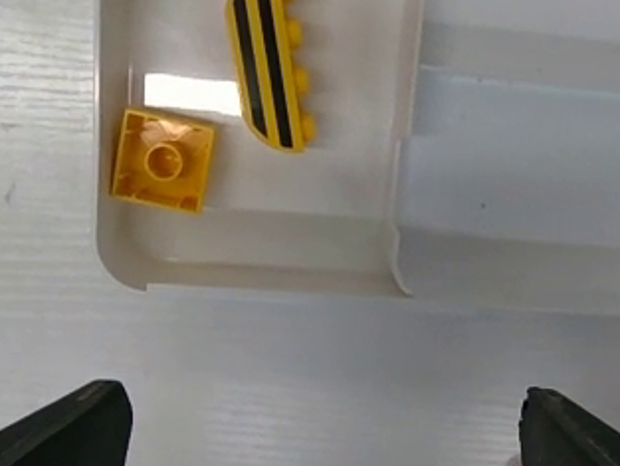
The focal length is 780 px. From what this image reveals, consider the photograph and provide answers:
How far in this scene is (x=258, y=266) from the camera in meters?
0.311

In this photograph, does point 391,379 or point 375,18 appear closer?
point 375,18

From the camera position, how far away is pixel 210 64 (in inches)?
11.68

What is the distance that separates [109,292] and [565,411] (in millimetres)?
226

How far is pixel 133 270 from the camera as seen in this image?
28.8cm

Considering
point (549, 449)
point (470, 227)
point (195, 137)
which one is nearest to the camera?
point (549, 449)

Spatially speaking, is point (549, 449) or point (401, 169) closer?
point (549, 449)

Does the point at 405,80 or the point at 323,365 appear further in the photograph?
the point at 323,365

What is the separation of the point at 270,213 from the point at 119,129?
6.4cm

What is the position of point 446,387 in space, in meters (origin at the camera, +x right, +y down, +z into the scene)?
(0.058, 0.066, 0.324)

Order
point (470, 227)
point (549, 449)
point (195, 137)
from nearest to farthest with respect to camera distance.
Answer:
1. point (549, 449)
2. point (195, 137)
3. point (470, 227)

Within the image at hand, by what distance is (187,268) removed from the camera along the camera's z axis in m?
0.304

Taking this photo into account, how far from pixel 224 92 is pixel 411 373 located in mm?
135

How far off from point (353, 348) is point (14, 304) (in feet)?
0.447

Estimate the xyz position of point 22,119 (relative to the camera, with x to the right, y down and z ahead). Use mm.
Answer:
(-107, -41, 299)

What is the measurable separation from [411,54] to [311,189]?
0.062m

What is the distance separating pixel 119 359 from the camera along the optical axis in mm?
317

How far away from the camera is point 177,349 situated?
1.041ft

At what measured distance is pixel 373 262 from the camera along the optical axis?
0.312m

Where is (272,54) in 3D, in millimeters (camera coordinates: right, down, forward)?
(-12, -59, 268)

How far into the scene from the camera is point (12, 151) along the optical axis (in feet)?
0.989

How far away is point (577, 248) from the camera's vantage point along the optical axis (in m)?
0.312

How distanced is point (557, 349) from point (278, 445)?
12.5 cm
